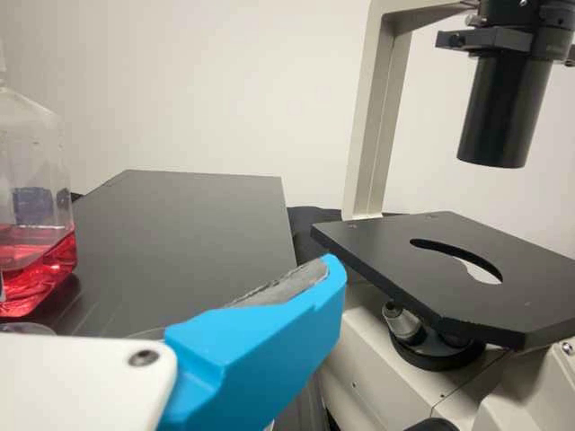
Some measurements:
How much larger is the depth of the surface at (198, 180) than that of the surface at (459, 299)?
around 0.349m

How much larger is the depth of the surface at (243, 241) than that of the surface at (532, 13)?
around 0.149m

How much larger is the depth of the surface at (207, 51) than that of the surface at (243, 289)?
around 0.597m

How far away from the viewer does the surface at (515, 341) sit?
around 0.223m

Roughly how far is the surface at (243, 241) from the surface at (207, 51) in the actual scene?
around 0.662m

